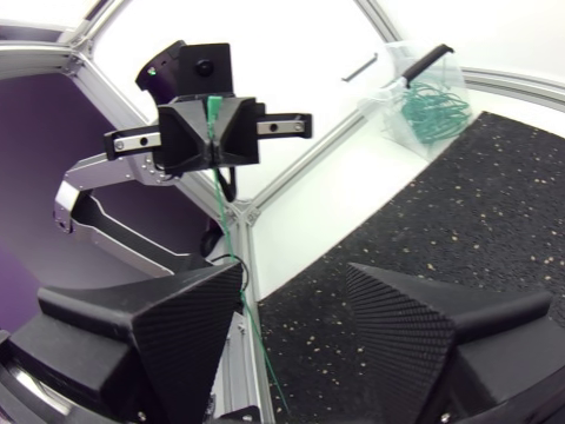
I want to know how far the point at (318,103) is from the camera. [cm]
73 centimeters
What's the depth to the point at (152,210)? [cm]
160 centimeters
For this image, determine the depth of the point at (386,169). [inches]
21 inches
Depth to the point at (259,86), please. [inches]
27 inches
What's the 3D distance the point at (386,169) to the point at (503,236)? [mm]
309 millimeters
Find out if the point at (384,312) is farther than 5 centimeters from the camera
Yes
